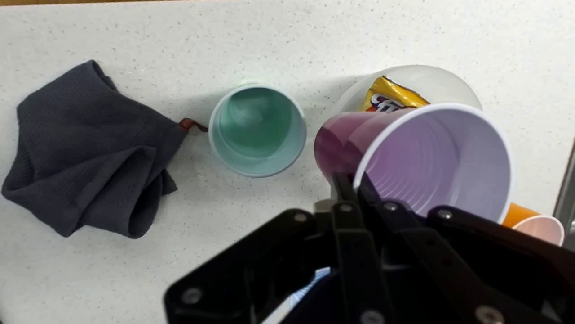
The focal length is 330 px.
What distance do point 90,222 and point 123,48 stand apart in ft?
0.671

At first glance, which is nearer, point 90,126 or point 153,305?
point 90,126

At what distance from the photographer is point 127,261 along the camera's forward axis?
47.3 cm

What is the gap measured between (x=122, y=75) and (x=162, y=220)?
197mm

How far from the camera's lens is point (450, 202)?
0.205m

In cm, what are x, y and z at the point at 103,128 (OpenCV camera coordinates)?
(-21.7, -3.9, 38.3)

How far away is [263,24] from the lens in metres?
0.383

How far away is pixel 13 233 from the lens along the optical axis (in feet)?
1.425

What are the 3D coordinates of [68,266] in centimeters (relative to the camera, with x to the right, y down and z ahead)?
(-31.0, 14.6, 46.2)

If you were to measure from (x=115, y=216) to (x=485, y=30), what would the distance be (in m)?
0.513

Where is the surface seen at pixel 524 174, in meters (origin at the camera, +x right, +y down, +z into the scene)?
(0.372, 0.020, 0.522)

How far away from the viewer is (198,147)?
427 mm

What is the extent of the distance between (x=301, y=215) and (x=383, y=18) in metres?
0.358

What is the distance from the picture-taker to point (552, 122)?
494mm

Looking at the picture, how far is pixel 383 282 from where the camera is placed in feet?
0.265

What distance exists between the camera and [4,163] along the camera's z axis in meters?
0.400

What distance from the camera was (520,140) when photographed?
497 millimetres

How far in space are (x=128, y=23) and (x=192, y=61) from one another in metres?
0.076

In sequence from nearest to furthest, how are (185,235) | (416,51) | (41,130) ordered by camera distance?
(41,130)
(416,51)
(185,235)

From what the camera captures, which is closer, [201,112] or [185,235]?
[201,112]

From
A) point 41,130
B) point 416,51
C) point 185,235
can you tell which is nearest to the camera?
point 41,130

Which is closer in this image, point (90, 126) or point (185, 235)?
point (90, 126)

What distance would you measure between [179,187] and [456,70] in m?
0.403
